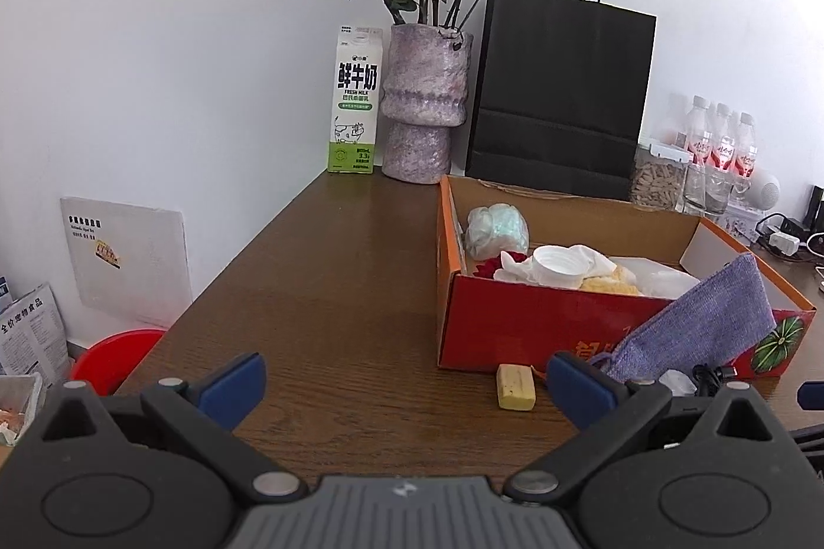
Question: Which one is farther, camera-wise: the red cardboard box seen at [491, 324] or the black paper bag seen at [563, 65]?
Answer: That's the black paper bag.

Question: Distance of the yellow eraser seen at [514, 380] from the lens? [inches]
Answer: It's roughly 10.2 inches from the lens.

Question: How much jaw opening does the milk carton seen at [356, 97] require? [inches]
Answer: 2.7 inches

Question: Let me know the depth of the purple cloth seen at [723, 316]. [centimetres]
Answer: Close to 23.9 centimetres.

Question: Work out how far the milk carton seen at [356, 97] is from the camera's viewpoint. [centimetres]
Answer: Estimated at 64.2 centimetres.

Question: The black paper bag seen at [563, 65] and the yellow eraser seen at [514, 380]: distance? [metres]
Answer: Estimated: 0.502 metres.

